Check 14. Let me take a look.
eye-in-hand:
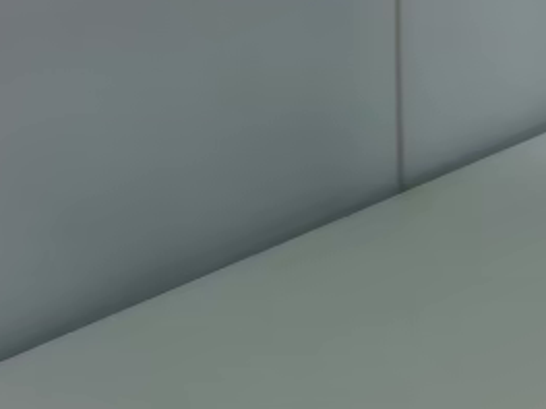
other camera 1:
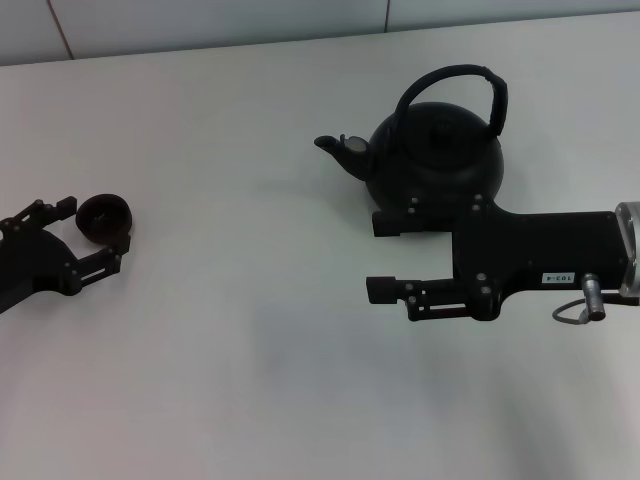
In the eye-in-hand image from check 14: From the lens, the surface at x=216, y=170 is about 52.6cm away.
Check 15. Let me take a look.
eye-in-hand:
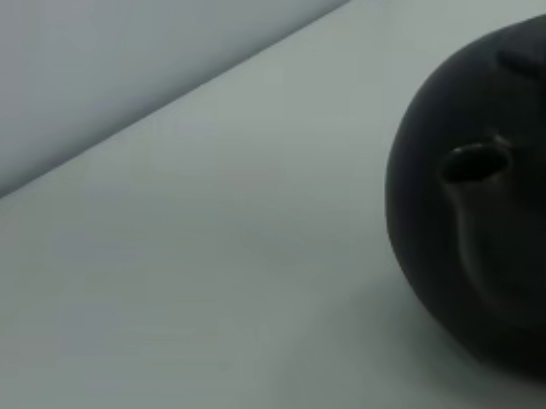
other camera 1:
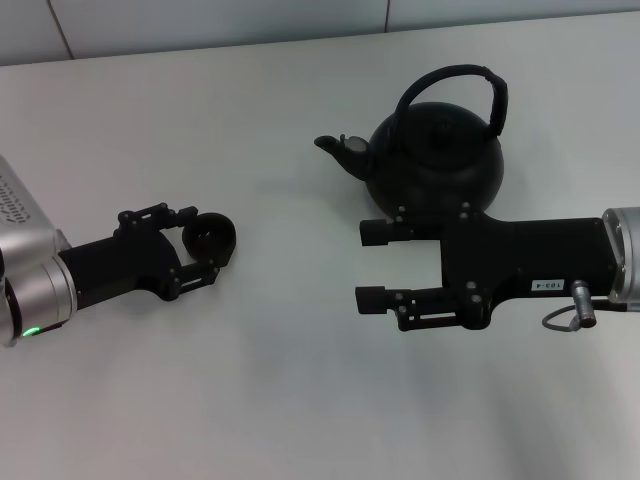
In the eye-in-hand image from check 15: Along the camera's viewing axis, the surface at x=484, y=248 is 30.2cm out.
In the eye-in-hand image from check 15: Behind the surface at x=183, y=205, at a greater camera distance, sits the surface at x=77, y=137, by 7.9cm.
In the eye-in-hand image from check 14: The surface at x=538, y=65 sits 66.5cm from the camera.
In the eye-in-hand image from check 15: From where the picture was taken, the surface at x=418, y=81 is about 63.2cm away.
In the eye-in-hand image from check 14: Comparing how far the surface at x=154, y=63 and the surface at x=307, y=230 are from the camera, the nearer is the surface at x=154, y=63.
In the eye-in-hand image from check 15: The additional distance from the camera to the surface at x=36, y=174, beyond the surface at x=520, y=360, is 21.5cm.
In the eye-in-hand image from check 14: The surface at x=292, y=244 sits 54.3cm from the camera.
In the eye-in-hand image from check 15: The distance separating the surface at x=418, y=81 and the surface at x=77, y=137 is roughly 17.1cm.
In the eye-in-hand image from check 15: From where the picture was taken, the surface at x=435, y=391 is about 36.1cm away.
